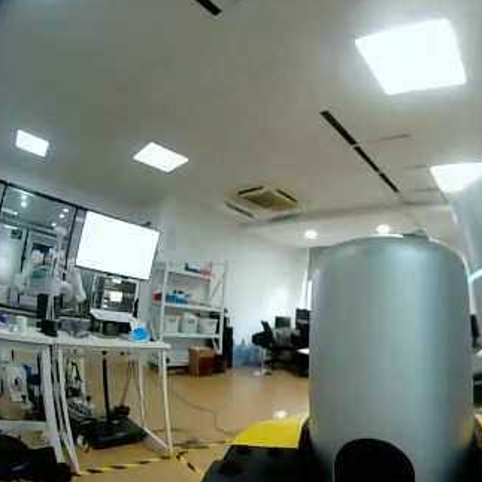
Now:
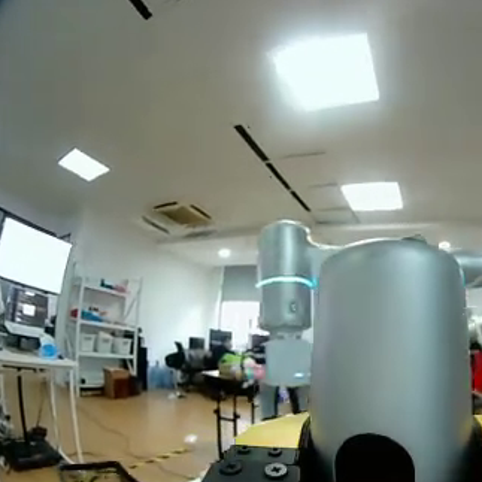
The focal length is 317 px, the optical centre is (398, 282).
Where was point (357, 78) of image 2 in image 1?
[442, 61]
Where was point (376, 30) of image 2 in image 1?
[456, 19]
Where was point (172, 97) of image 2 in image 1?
[252, 88]
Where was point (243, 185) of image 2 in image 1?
[331, 169]
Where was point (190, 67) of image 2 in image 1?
[269, 59]
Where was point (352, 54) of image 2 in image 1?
[436, 38]
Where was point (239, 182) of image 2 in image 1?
[327, 166]
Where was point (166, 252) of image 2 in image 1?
[251, 236]
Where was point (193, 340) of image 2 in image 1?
[279, 320]
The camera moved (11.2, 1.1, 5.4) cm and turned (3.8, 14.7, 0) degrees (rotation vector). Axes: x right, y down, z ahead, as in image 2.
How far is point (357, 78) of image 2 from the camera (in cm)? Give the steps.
Match in image 1: (442, 61)
Lens distortion: too large to triangulate
Depth by eye ≈ 168.1 cm
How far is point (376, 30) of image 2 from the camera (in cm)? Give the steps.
Match in image 1: (456, 19)
Lens distortion: too large to triangulate
Depth by eye ≈ 138.3 cm
